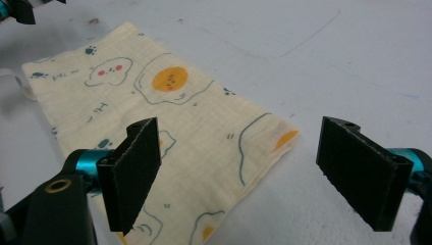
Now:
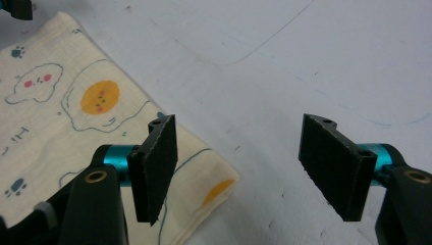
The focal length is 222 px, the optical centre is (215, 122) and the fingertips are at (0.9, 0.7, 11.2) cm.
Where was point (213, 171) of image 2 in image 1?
[279, 126]
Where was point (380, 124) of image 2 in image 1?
[409, 96]
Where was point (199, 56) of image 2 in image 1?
[248, 53]
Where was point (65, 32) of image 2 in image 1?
[131, 35]
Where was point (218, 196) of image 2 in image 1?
[286, 143]
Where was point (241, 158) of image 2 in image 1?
[297, 122]
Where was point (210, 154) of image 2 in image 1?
[272, 116]
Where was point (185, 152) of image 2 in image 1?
[252, 115]
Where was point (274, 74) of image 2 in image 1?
[314, 64]
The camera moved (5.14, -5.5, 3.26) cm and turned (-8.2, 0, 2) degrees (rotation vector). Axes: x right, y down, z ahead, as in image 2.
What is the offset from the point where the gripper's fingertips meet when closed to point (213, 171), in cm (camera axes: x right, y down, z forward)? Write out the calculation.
Same point in image 1: (279, 126)
Lens distortion: small
With the camera's turn undone = (279, 126) rotated by (8.2, 0, -2) degrees = (279, 92)
Disparity in y = 92 - 171 = -79 px
Pixels from centre = 92 - 122 = -30 px
Depth = (focal length · move down - pixels from centre · move ahead) / disparity = (222 · (-5.5) - (-30) · 3.26) / (-79) = (-1221 - (-97.8)) / (-79) = -1123.2 / (-79) = 14.2 cm
Right of the camera = (x - centre x) · depth / focal length = (213 - 215) · 14.2 / 222 = -0.1 cm
Down from the camera = (y - centre y) · depth / focal length = (171 - 122) · 14.2 / 222 = 3.1 cm
Offset = (right, down, depth) - fingertips = (-0.1, 3.1, 14.2) - (0.9, 0.7, 11.2) = (-1.0, 2.4, 3.0) cm
Between the fingers? no
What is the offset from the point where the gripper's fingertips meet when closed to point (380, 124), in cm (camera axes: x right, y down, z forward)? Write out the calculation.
Same point in image 1: (409, 96)
Lens distortion: small
With the camera's turn undone = (409, 96) rotated by (8.2, 0, -2) degrees = (413, 56)
Disparity in y = 56 - 124 = -68 px
Pixels from centre = 56 - 122 = -66 px
Depth = (focal length · move down - pixels from centre · move ahead) / disparity = (222 · (-5.5) - (-66) · 3.26) / (-68) = (-1221 - (-215.16)) / (-68) = -1005.84 / (-68) = 14.8 cm
Right of the camera = (x - centre x) · depth / focal length = (380 - 215) · 14.8 / 222 = 11.0 cm
Down from the camera = (y - centre y) · depth / focal length = (124 - 122) · 14.8 / 222 = 0.1 cm
Offset = (right, down, depth) - fingertips = (11.0, 0.1, 14.8) - (0.9, 0.7, 11.2) = (10.1, -0.6, 3.6) cm
Between the fingers? no
